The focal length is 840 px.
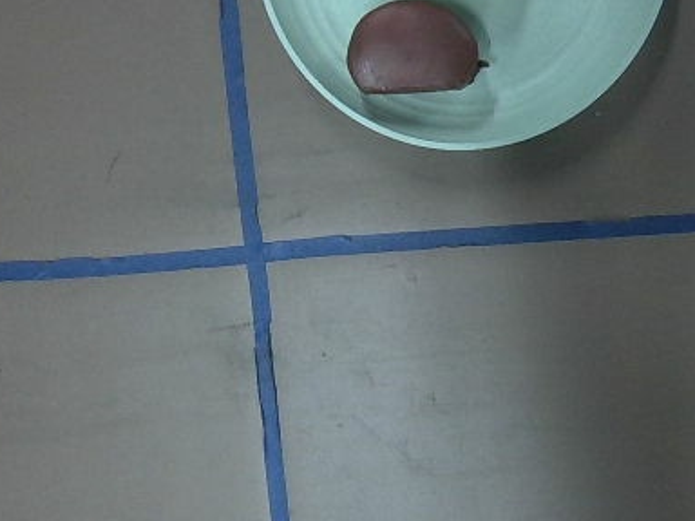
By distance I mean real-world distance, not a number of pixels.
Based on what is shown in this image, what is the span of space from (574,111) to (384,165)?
0.102 metres

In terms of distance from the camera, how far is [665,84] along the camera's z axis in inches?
16.29

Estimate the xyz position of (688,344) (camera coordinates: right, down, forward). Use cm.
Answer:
(18.1, 4.5, 42.9)

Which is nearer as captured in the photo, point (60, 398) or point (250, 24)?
point (250, 24)

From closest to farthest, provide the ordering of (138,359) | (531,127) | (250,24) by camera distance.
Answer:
1. (531,127)
2. (250,24)
3. (138,359)

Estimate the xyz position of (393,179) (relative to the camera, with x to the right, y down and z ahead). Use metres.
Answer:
(0.024, -0.042, 0.440)

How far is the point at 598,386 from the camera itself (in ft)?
1.438

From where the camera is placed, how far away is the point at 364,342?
45.3 cm

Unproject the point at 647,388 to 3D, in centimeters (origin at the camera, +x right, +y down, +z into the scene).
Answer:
(16.1, 6.9, 43.5)

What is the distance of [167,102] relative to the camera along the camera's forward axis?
45.1 cm

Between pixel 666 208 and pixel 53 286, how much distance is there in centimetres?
33.0

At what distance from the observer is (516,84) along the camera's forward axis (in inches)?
16.55

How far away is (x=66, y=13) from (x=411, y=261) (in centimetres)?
21.9

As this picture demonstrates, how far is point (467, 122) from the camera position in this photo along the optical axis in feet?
1.385

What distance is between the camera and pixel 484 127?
0.418 metres

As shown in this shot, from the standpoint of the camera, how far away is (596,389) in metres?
0.439

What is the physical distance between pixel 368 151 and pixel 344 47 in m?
0.053

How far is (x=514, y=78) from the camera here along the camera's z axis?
1.381 feet

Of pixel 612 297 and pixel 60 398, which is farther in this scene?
pixel 60 398

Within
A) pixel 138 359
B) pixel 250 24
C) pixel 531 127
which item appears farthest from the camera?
pixel 138 359

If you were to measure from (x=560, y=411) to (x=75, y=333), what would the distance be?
0.267 m

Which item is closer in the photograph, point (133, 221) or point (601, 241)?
point (601, 241)

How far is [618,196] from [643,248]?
3.1cm
